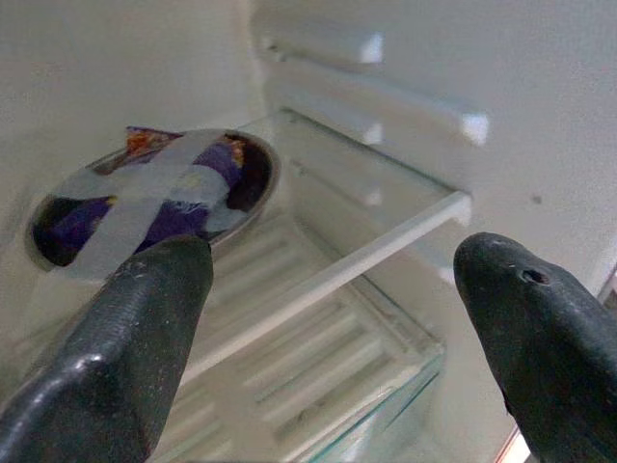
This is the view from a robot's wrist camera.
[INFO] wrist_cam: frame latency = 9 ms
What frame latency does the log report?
9 ms
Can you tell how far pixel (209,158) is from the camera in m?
About 0.264m.
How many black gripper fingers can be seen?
Two fingers
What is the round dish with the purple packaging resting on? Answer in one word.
Shelf
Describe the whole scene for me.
The view is into a white, fridge-like compartment with a clear shelf that has a white front edge, and a slatted surface below it. A round dish at the back left holds something in purple packaging, with pale strips crossing over it. Two dark gripper fingers reach in from the bottom corners.
